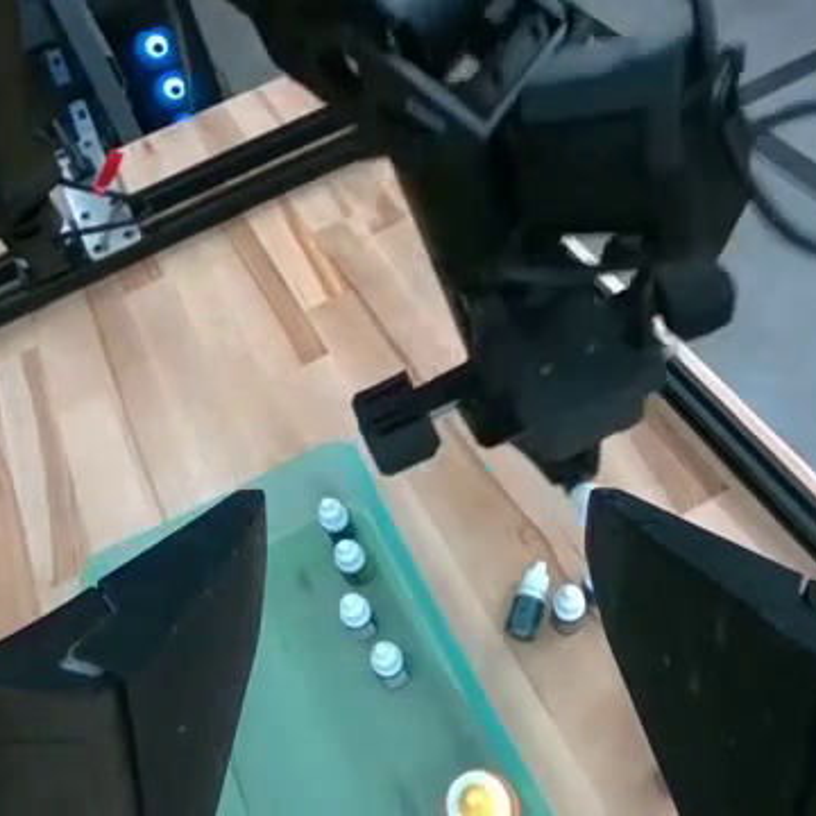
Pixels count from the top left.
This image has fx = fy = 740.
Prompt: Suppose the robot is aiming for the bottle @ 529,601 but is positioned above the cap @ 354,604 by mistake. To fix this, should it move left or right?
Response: right

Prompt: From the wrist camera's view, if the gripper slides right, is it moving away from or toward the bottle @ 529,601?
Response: toward

